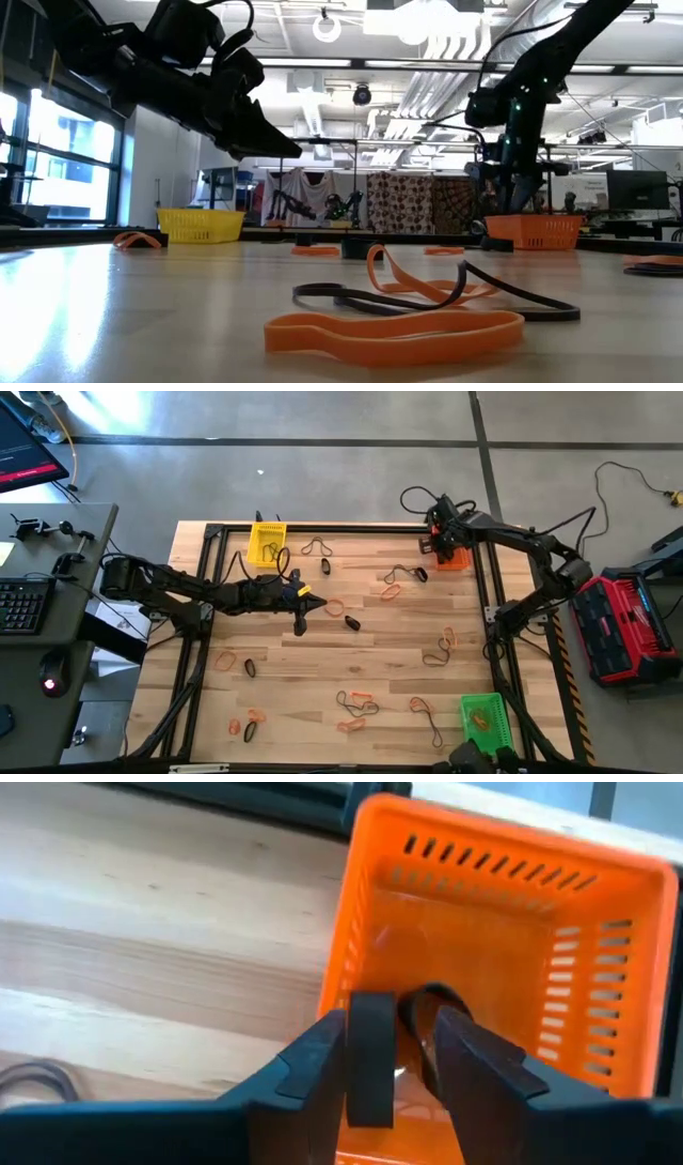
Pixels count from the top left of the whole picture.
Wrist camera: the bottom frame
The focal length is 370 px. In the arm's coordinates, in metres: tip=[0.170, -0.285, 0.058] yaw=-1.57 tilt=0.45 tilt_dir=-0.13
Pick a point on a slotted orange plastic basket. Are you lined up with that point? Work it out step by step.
Slotted orange plastic basket: at (582, 949)
Spot straight below the gripper: (389, 1020)
Offset right in the picture ~ 0.088 m
Offset up in the picture ~ 0.027 m
Picture right, in the arm's axes = (cos(yaw), sin(yaw)) = (cos(-1.57), sin(-1.57)) = (0.001, -1.000)
Picture up, in the arm's axes = (-sin(yaw), cos(yaw)) = (1.000, 0.001)
Move = offset right * picture right + offset up * picture up = 0.088 * (0.001, -1.000) + 0.027 * (1.000, 0.001) = (0.027, -0.088) m
Target = tip + move = (0.170, -0.285) + (0.027, -0.088) = (0.197, -0.373) m
Distance to move = sqrt(0.027**2 + (-0.088)**2) = 0.092 m
Lined up (within 0.02 m)? 0.092 >= 0.02, so no
